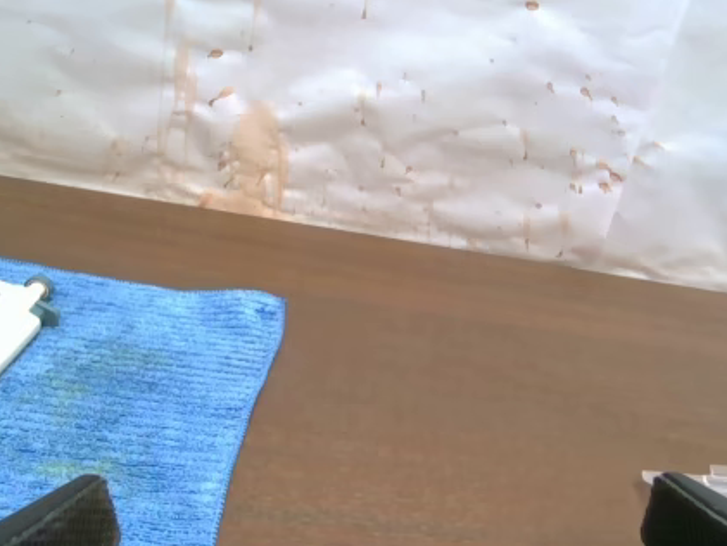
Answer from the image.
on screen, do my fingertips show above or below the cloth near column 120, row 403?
below
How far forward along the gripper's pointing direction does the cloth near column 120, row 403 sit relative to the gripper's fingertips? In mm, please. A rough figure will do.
about 197 mm
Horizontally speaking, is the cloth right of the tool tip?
no
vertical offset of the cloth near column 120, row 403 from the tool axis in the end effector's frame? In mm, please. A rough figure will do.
down 133 mm
